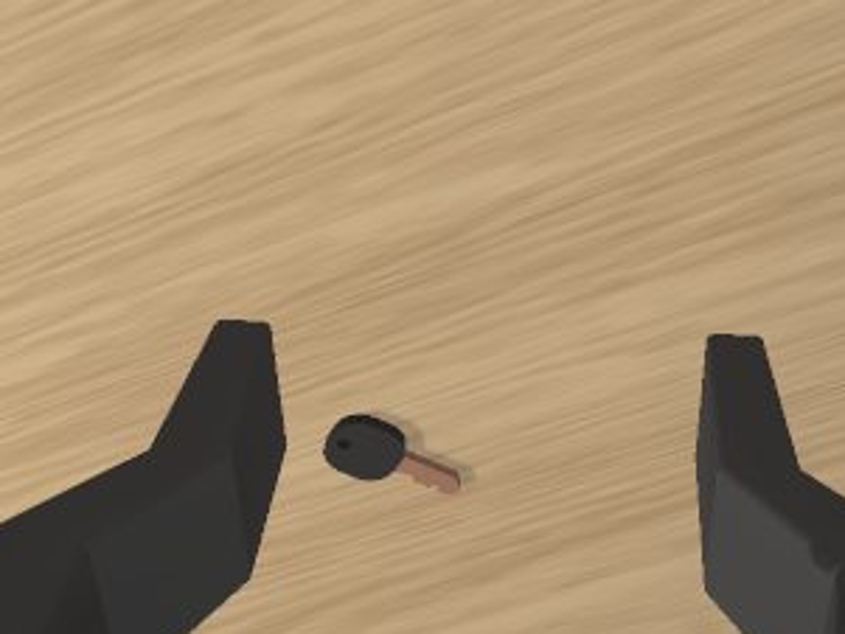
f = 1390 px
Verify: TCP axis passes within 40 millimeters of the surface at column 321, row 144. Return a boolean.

False

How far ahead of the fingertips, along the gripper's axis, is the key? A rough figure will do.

Roughly 164 millimeters.

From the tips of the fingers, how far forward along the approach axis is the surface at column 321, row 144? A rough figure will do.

165 millimeters ahead.

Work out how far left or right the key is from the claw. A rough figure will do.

That's 49 millimeters left.

